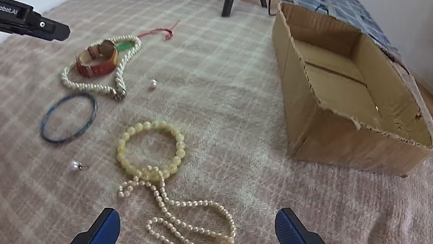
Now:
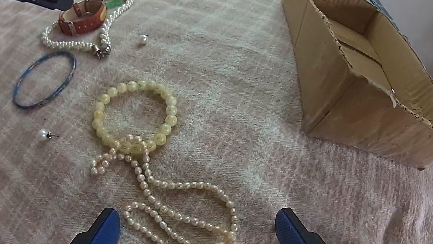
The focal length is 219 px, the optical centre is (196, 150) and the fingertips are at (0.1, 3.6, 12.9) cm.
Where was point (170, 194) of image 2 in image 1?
[182, 210]
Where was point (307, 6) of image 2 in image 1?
[289, 45]
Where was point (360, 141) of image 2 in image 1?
[338, 159]
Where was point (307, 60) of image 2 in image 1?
[290, 95]
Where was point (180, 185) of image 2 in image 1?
[190, 203]
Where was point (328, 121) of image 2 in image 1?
[307, 146]
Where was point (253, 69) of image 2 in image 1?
[246, 106]
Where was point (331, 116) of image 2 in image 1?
[308, 142]
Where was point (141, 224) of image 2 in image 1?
[160, 234]
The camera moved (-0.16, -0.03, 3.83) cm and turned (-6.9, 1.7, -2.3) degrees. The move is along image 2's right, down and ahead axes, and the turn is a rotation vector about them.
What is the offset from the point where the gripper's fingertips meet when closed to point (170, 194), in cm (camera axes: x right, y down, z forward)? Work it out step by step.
Same point in image 1: (182, 210)
Lens distortion: too large to triangulate
Depth: about 12.3 cm
Right of the camera = (x - centre x) * depth / focal length = (170 - 196) * 12.3 / 219 = -1.5 cm
Down from the camera = (y - centre y) * depth / focal length = (194 - 150) * 12.3 / 219 = 2.5 cm
Offset = (right, down, depth) - fingertips = (-1.5, 2.5, 12.3) - (0.1, 3.6, 12.9) = (-1.6, -1.1, -0.6) cm
Is that point where the fingertips would close? maybe
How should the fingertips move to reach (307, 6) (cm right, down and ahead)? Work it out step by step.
Same point in image 1: (289, 45)
Lens distortion: too large to triangulate
Depth: about 14.1 cm
Right of the camera: about 9.5 cm
Down from the camera: about -12.5 cm
Offset = (right, down, depth) - fingertips = (9.5, -12.5, 14.1) - (0.1, 3.6, 12.9) = (9.4, -16.1, 1.2) cm
Is that point where the fingertips would close? no
